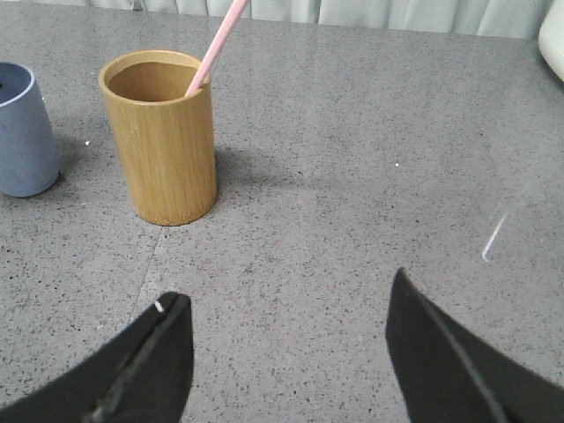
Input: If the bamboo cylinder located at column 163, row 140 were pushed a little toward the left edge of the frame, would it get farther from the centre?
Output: yes
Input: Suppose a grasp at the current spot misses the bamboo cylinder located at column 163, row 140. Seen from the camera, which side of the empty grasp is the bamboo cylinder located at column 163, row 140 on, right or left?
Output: left
